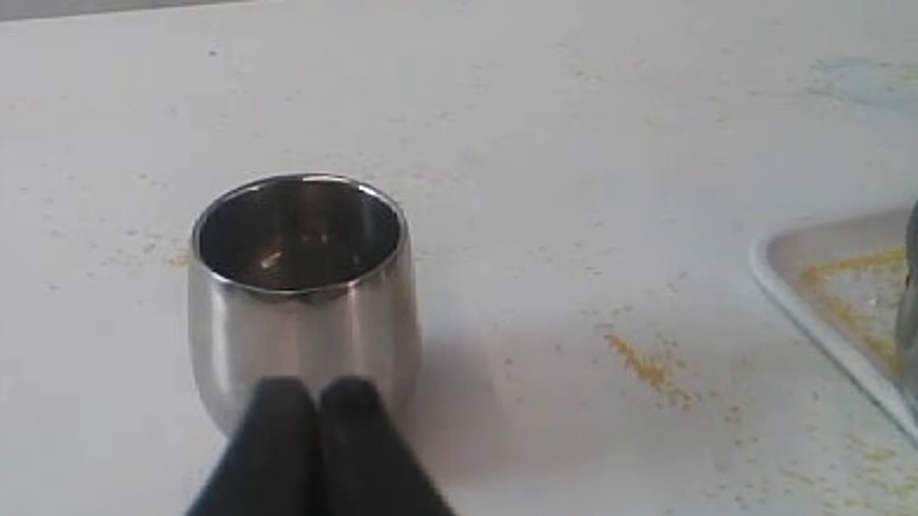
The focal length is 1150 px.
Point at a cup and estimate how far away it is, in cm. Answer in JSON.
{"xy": [299, 259], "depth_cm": 38.7}
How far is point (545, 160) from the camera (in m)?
0.53
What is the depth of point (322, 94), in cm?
60.4
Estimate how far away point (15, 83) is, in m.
0.65
